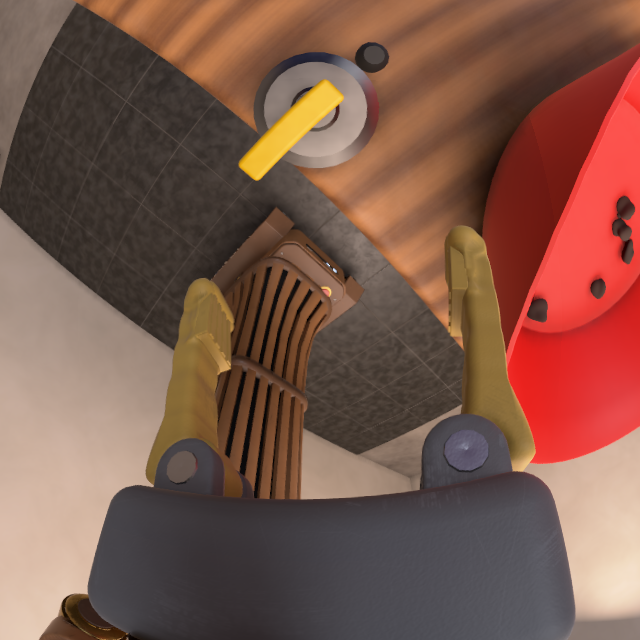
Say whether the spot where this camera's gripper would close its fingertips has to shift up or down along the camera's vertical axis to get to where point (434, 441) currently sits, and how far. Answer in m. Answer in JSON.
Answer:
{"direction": "down", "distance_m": 0.043}

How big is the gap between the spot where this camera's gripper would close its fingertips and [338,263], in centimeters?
109.1

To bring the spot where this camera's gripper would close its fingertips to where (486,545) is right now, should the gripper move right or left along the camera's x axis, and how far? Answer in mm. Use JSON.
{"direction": "right", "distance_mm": 18}

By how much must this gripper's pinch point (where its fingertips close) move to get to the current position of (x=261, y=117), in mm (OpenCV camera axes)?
(-50, -140, 69)

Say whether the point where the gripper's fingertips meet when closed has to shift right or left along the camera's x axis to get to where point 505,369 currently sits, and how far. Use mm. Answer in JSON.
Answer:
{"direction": "right", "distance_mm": 41}

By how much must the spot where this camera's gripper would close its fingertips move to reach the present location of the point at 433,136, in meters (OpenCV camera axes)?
(0.092, -0.137, 0.083)

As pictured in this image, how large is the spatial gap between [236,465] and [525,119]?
0.646 meters

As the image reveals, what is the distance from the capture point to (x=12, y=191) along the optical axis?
0.886 meters

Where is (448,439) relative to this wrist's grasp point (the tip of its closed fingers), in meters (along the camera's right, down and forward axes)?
(0.021, 0.043, -0.080)

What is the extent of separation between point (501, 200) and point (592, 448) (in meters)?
0.323

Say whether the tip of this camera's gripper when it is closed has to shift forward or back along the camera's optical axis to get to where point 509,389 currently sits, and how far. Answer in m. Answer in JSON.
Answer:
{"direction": "back", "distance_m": 0.074}

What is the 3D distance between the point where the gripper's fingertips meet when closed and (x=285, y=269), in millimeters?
862

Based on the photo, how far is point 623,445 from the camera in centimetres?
127.3

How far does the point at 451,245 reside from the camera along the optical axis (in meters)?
0.109

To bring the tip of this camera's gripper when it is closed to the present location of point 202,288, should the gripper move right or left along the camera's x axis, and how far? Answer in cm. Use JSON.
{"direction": "left", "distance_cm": 5.6}

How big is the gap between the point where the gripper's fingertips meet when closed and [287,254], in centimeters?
86.1

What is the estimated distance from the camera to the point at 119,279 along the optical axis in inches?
48.62

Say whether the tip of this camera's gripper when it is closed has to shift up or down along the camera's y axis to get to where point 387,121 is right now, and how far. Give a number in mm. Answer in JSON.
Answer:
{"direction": "up", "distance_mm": 144}

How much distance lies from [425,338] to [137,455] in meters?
1.420

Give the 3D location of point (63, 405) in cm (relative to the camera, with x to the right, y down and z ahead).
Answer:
(-101.7, 33.9, 89.0)
